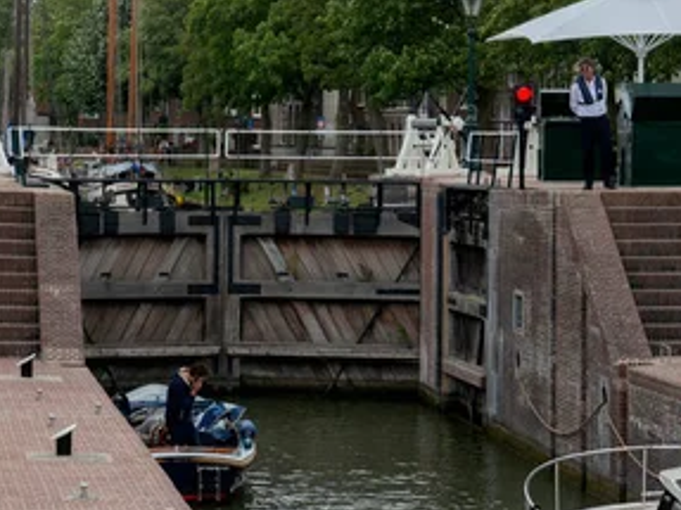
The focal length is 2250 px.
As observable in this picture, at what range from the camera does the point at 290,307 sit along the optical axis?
36.0m

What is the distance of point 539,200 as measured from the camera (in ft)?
94.6

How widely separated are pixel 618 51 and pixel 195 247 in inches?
764

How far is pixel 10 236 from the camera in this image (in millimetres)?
28632

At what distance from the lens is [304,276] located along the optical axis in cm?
3618

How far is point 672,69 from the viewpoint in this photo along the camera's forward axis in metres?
50.9

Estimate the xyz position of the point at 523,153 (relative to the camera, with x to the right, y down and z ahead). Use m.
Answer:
(2.46, -1.37, 30.46)

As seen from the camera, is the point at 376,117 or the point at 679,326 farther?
the point at 376,117

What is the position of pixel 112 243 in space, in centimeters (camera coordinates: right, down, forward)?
(-358, -19, 3530)

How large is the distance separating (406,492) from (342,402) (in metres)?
8.06

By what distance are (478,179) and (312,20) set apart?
4306 cm

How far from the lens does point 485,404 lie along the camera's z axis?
31.6m

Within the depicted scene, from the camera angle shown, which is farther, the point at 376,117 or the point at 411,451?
the point at 376,117

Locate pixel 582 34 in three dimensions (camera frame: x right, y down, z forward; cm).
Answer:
(344, -313, 3213)

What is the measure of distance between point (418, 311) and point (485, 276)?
4162 millimetres

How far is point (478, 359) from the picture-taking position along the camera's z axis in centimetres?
3263

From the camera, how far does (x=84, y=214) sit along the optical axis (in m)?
35.1

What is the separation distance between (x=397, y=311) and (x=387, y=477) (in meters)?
8.27

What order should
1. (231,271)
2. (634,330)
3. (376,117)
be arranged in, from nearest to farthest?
(634,330) → (231,271) → (376,117)

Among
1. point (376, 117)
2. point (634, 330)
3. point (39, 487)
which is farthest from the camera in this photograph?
point (376, 117)

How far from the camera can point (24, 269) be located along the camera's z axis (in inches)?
1097

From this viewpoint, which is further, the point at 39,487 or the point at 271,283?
the point at 271,283

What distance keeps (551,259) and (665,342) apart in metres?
2.45
